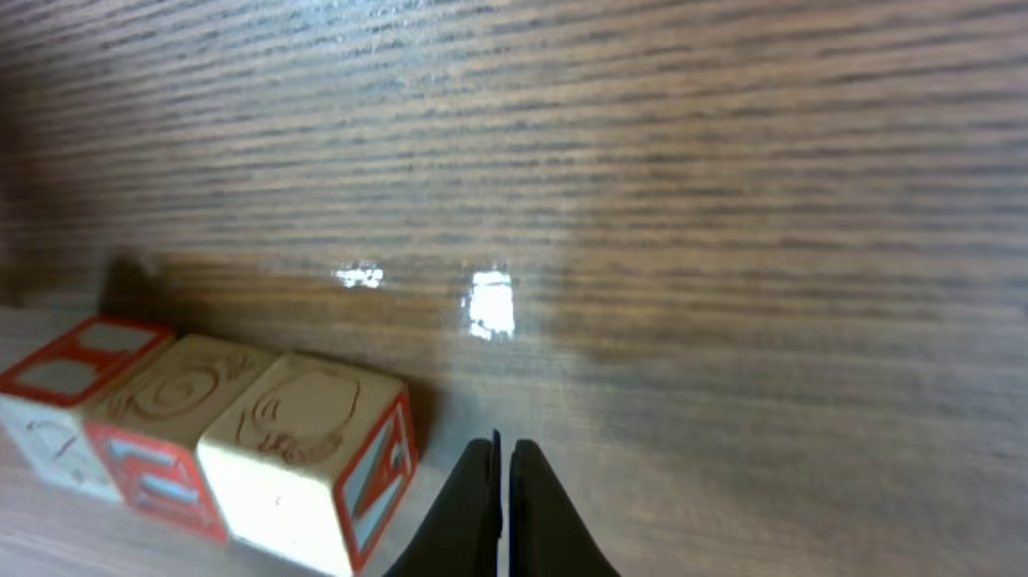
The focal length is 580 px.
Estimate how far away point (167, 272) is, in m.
0.13
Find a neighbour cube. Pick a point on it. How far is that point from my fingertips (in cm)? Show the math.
Where the fingertips would meet: pixel (502, 467), depth ≈ 9.5 cm
Neighbour cube: pixel (304, 452), depth ≈ 10.6 cm
Ahead = object depth − fingertip depth = 10.6 − 9.5 = 1.1 cm
Right of the fingertips ≈ -3.6 cm
Down from the fingertips ≈ 0.2 cm
Total distance = √(ahead² + right² + down²) = √(1.1² + (-3.6)² + 0.2²) = 3.8 cm
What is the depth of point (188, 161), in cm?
11.4
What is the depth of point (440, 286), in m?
0.11
